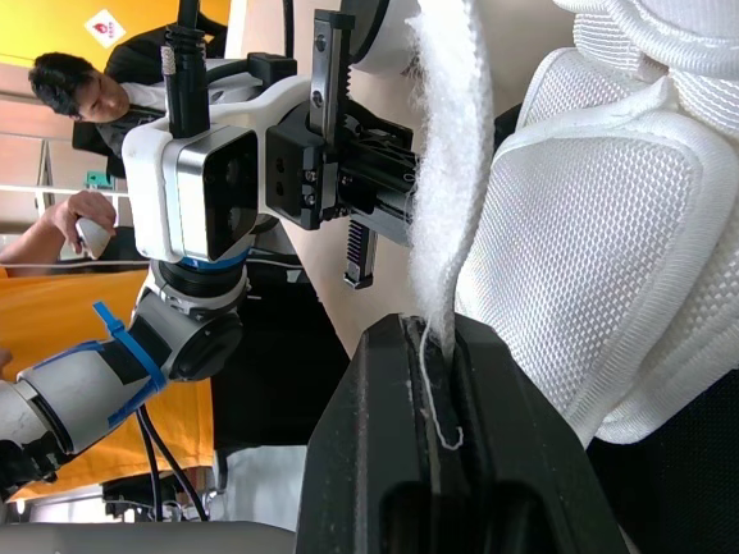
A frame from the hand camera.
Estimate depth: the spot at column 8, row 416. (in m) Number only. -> 0.301
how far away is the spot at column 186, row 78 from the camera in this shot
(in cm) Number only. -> 17.2
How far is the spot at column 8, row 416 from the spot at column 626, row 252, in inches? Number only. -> 13.6
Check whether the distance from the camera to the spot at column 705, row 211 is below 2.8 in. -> No
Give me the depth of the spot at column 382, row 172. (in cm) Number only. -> 19.3
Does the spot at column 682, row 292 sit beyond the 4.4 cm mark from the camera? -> Yes
